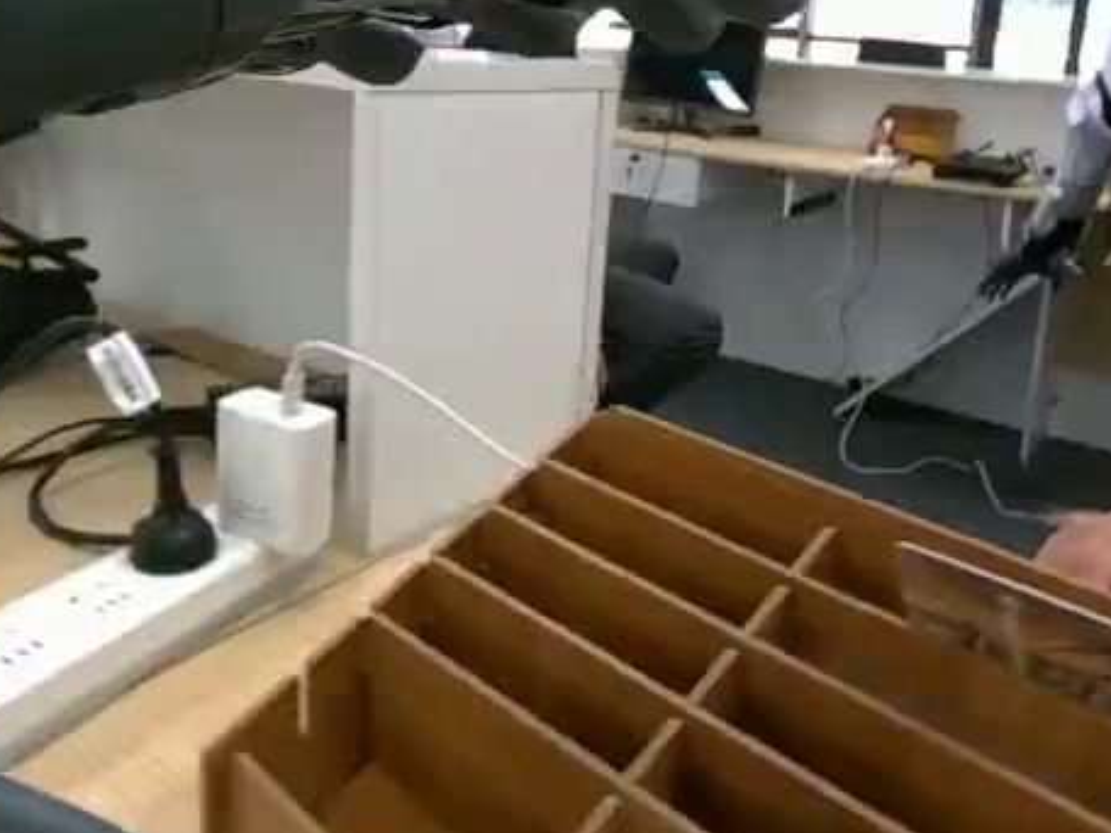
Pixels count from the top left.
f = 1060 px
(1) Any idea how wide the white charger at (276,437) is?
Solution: My estimate is 5.2 cm.
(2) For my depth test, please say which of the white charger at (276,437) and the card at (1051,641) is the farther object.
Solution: The white charger is deeper.
